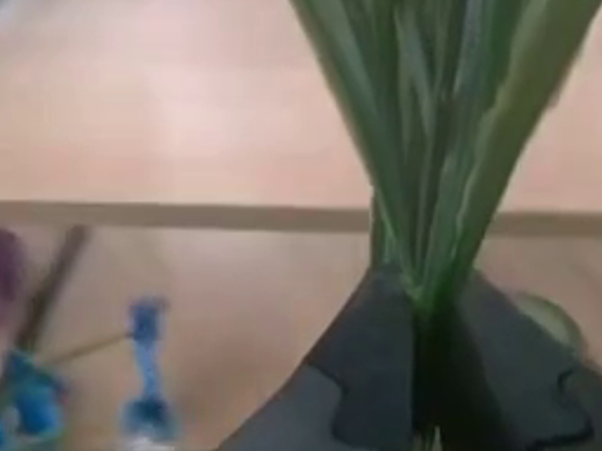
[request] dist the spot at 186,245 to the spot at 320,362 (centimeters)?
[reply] The 3D distance between the spot at 186,245 and the spot at 320,362 comes to 37.0 cm.
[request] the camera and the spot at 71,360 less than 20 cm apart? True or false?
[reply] False
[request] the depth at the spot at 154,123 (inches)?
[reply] Seen from the camera, the spot at 154,123 lies at a depth of 11.2 in.
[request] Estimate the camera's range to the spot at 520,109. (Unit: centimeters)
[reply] From the viewpoint of this photo, the spot at 520,109 is 9.4 cm away.
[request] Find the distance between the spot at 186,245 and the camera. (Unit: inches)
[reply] The camera sees the spot at 186,245 at a depth of 17.4 in.
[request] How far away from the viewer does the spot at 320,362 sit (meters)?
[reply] The estimated depth of the spot at 320,362 from the camera is 0.079 m.
